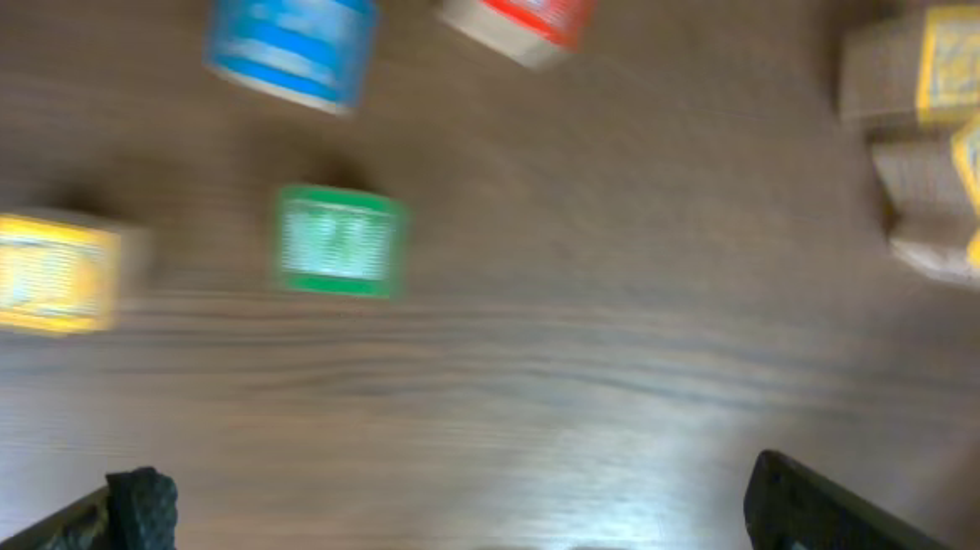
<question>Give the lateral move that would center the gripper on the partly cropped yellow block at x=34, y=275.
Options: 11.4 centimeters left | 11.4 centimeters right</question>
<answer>11.4 centimeters left</answer>
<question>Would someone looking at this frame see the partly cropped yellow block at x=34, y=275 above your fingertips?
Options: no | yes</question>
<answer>yes</answer>
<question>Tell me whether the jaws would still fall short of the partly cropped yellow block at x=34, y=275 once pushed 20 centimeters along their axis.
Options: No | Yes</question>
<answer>No</answer>
